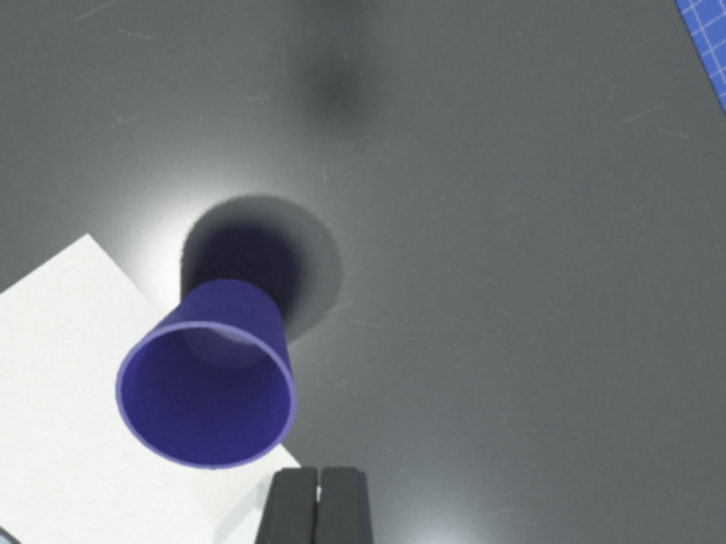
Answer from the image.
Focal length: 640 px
(1) To get my fingers lined up with the block, which way and how far do I move sideways? (Unit: inches) Round it.
Solution: Left by 3 inches.
(2) Point (626, 465), left of the hand or right of it?
Solution: Right.
(3) tcp to the block along the approach axis, how far
(Unit: inches) Round it.
Solution: Roughly 8 inches.
(4) Distance from the end of the fingers to the cup, please. (Unit: inches) Round it.
Solution: Roughly 10 inches.
(5) Please find the distance between point (44, 309) and the gripper's fingertips. (Unit: inches) Round it.
Solution: Roughly 12 inches.
